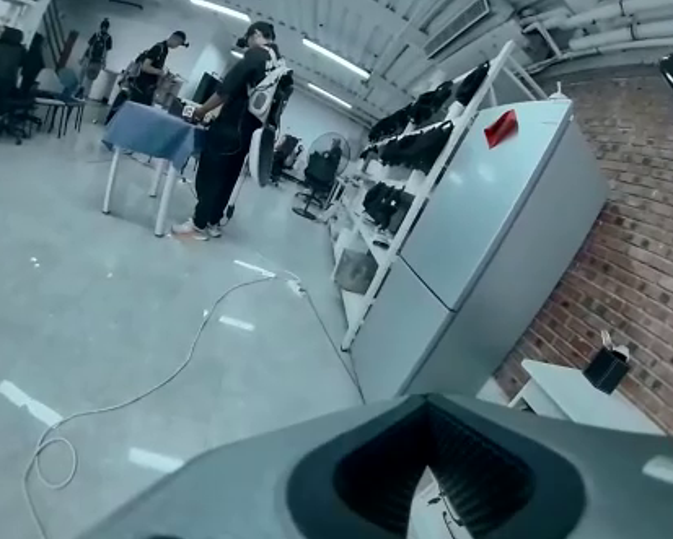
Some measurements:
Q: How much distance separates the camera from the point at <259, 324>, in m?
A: Approximately 1.412 m.
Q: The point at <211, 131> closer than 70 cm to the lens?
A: No.
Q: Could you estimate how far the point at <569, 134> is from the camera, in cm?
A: Approximately 52.1 cm.
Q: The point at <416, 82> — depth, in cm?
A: Approximately 343.9 cm.
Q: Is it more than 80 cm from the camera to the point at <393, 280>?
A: Yes.
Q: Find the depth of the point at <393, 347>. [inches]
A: Approximately 40.2 in.
